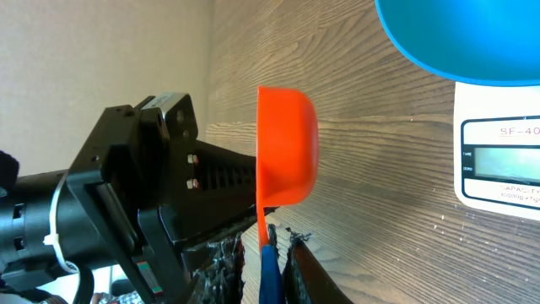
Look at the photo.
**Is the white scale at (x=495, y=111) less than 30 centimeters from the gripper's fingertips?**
Yes.

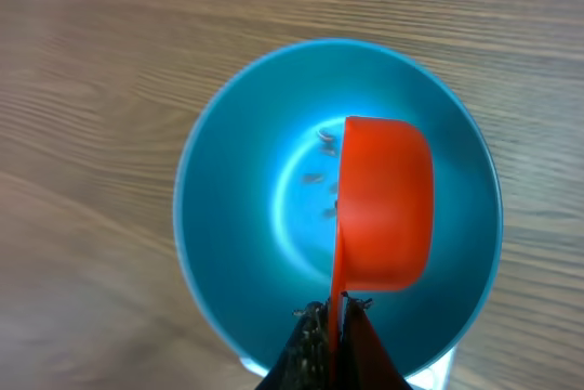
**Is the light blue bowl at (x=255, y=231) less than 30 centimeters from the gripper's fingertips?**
Yes.

